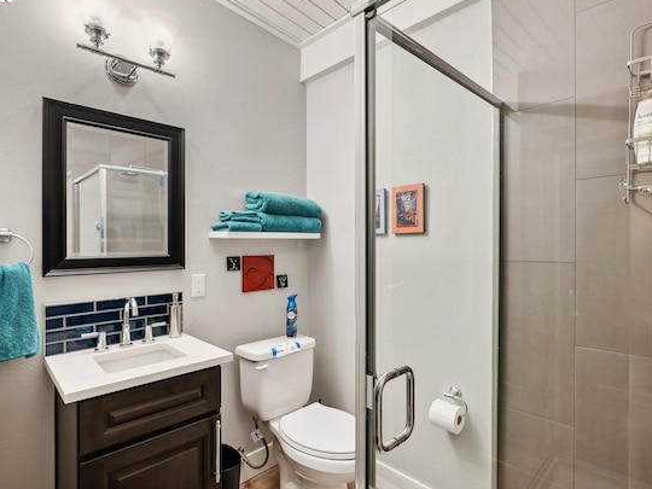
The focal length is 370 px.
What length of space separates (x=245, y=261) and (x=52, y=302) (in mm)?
868

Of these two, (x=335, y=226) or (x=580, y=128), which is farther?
(x=335, y=226)

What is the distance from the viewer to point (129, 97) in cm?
170

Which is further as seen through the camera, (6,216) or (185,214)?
(185,214)

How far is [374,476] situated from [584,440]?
0.69 metres

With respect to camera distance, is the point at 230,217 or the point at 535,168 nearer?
the point at 535,168

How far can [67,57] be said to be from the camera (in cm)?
154

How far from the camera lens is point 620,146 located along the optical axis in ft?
3.36

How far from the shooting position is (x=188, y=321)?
6.19 feet

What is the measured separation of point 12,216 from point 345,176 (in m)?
1.50

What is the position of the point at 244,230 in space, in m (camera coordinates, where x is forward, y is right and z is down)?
(1.94, -0.42, -0.08)

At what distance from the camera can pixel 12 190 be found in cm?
143

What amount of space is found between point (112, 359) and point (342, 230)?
4.23ft

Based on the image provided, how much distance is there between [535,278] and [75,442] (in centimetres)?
158

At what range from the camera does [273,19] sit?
2.13m

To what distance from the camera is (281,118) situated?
2.28m

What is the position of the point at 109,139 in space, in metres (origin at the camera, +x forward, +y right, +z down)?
(1.66, -0.94, -0.46)

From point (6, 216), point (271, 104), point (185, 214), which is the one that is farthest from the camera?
point (271, 104)

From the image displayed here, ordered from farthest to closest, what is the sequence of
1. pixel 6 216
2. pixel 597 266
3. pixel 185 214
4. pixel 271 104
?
pixel 271 104
pixel 185 214
pixel 6 216
pixel 597 266

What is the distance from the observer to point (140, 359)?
5.46 feet

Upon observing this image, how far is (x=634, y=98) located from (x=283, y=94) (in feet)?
5.89

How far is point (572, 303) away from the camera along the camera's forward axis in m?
1.14

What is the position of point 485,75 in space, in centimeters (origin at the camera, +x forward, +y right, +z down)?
(131, 58, -61)
